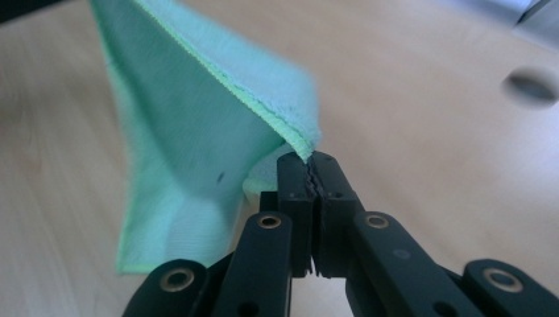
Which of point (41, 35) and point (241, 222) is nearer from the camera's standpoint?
point (241, 222)

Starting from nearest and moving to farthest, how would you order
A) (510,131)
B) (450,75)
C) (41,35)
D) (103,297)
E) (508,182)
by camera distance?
1. (103,297)
2. (508,182)
3. (510,131)
4. (450,75)
5. (41,35)

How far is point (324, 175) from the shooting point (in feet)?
0.285

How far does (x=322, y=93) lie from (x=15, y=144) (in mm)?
315

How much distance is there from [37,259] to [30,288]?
2.1 cm

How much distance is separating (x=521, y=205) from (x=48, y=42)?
56.2 centimetres

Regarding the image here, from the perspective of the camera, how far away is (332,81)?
1.033ft

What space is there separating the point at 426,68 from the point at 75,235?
1.243 ft

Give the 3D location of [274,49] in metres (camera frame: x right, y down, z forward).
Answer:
(-0.005, -0.133, 0.352)

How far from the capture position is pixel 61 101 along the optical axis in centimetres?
31.7

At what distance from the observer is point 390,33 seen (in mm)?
361

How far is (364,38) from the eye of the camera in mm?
357

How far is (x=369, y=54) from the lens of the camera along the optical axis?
339 mm

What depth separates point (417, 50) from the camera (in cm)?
33.9

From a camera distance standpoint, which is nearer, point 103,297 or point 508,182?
point 103,297

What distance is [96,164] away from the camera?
265 millimetres

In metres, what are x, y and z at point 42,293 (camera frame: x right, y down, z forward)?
(-0.168, 0.097, 0.203)

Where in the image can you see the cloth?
(198, 132)
